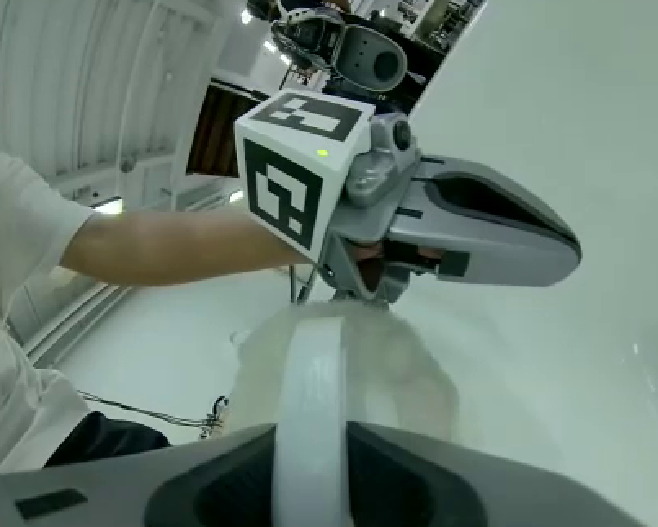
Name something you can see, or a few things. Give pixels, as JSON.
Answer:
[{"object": "cloth", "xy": [348, 361]}]

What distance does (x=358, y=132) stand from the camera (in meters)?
0.124

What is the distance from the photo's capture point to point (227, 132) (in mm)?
3267

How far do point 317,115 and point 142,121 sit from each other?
10.329 feet

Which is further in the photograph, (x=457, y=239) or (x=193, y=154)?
(x=193, y=154)

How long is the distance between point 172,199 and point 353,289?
3.642 metres

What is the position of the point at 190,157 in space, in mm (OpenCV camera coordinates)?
(-1889, -1513, 3083)

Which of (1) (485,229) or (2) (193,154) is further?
(2) (193,154)

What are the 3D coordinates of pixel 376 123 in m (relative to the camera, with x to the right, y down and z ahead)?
(0.027, -0.080, 0.133)

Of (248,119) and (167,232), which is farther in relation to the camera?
(167,232)

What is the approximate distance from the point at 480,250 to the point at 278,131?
113 mm

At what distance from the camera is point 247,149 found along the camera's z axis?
0.121 metres

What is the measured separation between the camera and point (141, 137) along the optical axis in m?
2.213

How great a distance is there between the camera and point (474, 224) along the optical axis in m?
0.115

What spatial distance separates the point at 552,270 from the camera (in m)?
0.103

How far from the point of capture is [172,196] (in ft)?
9.753

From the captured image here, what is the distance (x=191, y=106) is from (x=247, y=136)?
3.354m

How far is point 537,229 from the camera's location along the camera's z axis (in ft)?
0.353
